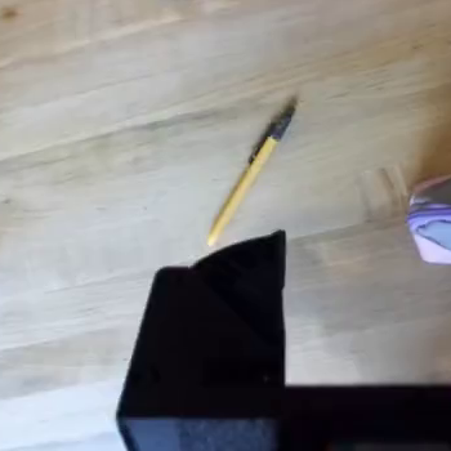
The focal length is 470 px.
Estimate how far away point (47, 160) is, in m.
0.466
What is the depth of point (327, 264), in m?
0.424
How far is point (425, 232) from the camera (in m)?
0.368
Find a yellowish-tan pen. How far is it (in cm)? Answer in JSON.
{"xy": [260, 155], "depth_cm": 43.6}
